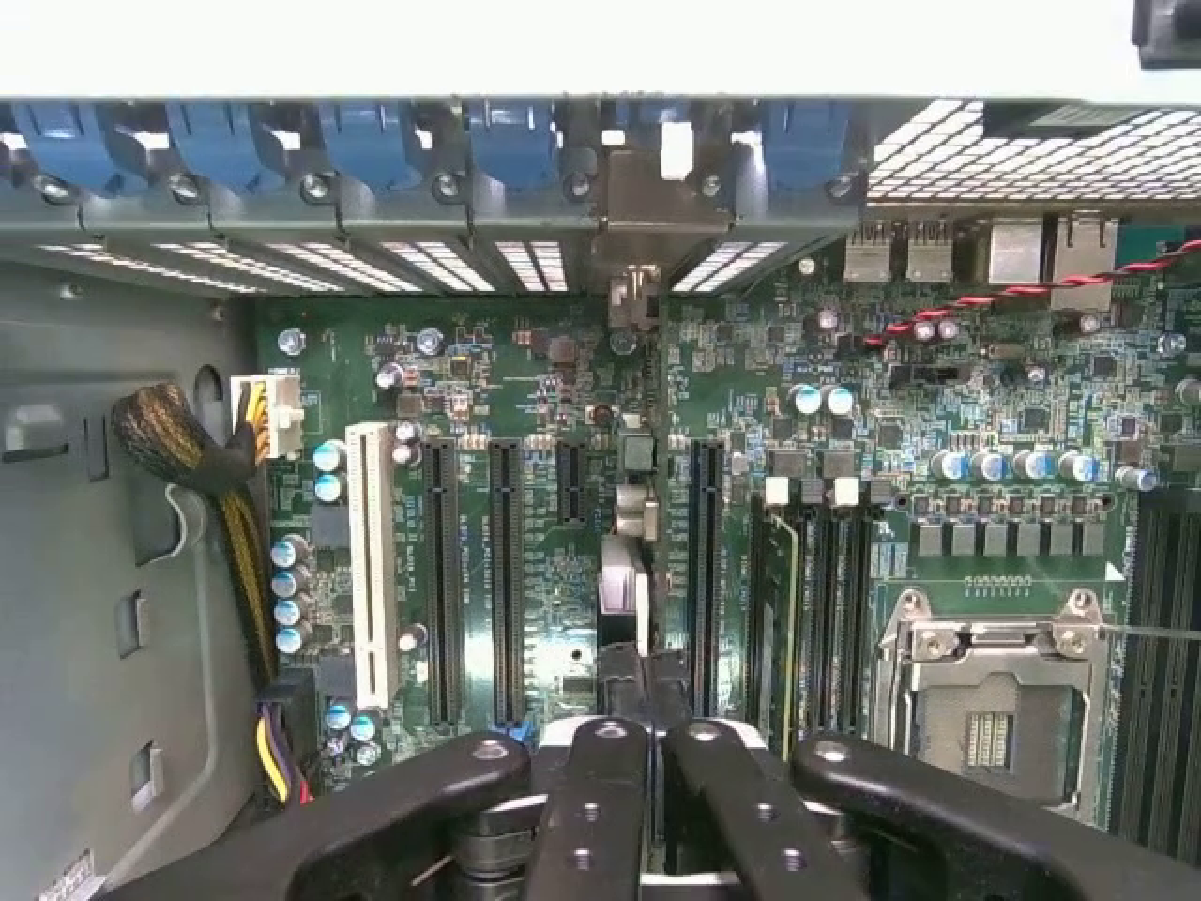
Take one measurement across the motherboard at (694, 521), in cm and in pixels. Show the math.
Actual span ≈ 27.4 cm
Edge pixels: (268, 501), (1138, 543)
Span in pixels = √((1138 - 268)² + (543 - 501)²) = 871 px
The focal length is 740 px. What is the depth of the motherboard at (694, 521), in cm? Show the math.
Depth = focal length × actual span / span in pixels = 740 × 27.4 / 871 = 23.3 cm
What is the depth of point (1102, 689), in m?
0.238
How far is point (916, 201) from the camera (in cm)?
18.5
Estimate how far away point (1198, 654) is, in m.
0.237
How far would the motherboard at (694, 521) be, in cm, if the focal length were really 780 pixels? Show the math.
Depth = focal length × actual span / span in pixels = 780 × 27.4 / 871 = 24.5 cm
